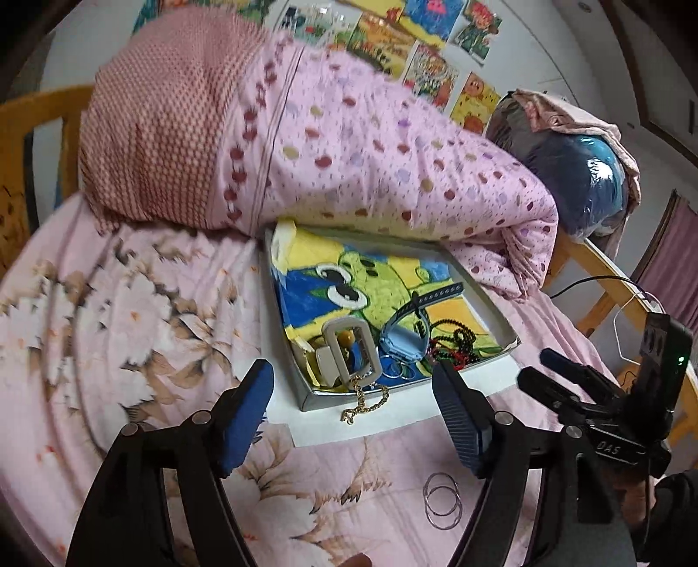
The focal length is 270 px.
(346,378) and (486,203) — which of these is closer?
(346,378)

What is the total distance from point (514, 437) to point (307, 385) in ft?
0.512

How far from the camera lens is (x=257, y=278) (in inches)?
12.17

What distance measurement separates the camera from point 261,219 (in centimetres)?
31.2

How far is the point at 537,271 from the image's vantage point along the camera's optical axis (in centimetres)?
48.6

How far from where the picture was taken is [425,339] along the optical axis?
28.1 centimetres

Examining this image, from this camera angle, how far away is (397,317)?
277 mm

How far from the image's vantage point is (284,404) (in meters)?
0.208

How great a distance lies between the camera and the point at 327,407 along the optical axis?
0.714ft

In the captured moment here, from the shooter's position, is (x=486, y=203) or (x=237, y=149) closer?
(x=237, y=149)

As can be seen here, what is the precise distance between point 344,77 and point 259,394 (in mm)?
422

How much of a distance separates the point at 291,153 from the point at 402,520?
372mm

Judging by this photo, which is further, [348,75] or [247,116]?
[348,75]

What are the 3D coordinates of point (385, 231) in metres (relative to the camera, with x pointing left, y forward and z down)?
(-0.053, 0.394, -0.095)

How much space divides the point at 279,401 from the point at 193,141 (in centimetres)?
28.5

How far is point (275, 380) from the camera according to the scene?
224 millimetres

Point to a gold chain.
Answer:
[362,398]

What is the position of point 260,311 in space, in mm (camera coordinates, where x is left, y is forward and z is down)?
(96, 275, 18)
